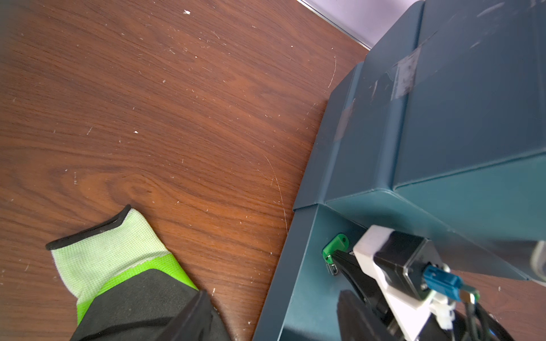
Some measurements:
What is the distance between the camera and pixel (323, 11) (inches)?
Its depth is about 14.4 inches.
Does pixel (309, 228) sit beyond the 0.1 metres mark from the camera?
Yes
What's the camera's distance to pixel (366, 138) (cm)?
The camera is 17.2 centimetres from pixel (366, 138).
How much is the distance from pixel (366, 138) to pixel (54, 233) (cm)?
Close to 30.1 centimetres.
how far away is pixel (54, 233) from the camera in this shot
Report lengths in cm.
It's 17.9 centimetres away.
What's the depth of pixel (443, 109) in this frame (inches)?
The camera is 4.6 inches from pixel (443, 109).
